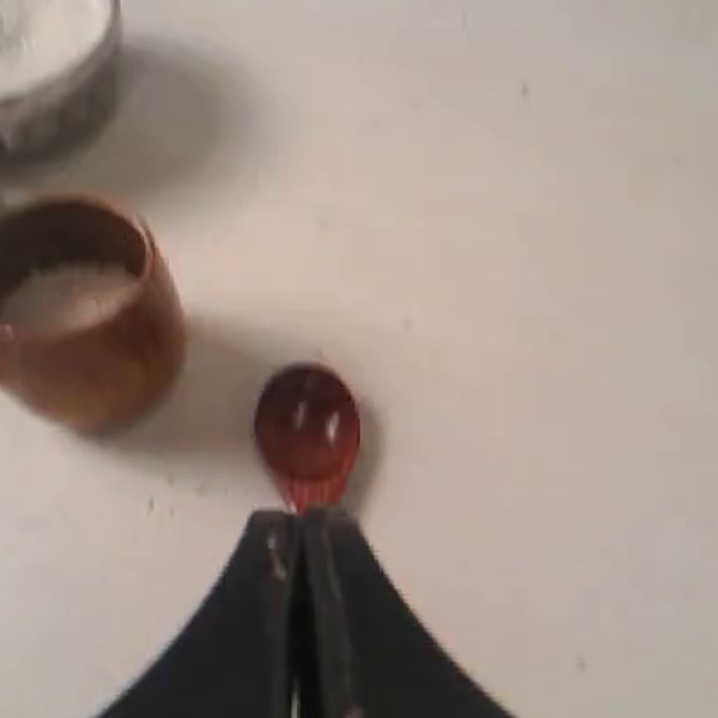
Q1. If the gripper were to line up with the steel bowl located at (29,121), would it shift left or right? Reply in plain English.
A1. With the gripper as reference, the steel bowl located at (29,121) sits to the left.

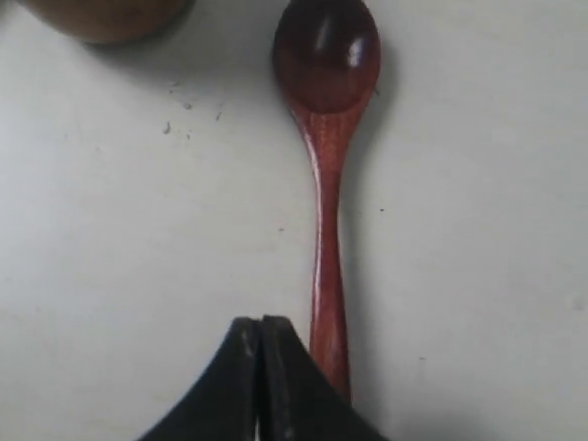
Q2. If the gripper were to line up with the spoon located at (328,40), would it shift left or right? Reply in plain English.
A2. With the gripper as reference, the spoon located at (328,40) sits to the right.

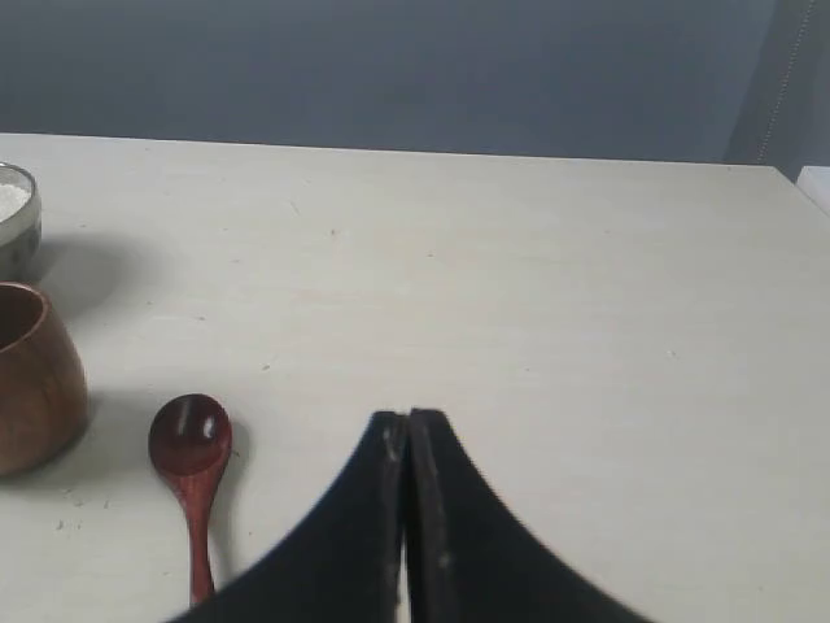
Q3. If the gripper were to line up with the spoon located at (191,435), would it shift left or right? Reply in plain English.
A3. With the gripper as reference, the spoon located at (191,435) sits to the left.

